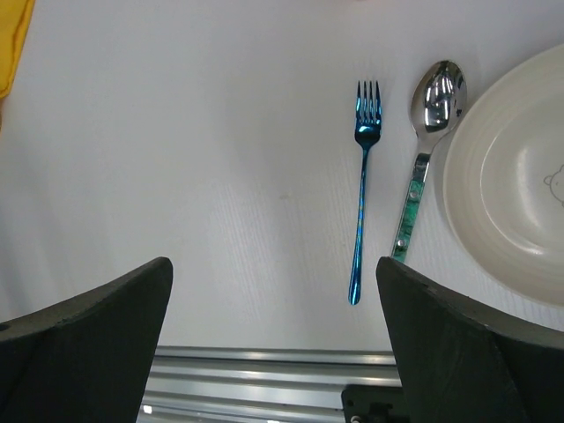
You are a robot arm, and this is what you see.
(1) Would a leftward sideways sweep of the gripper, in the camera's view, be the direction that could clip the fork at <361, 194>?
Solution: no
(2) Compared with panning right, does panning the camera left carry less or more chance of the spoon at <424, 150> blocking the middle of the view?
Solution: less
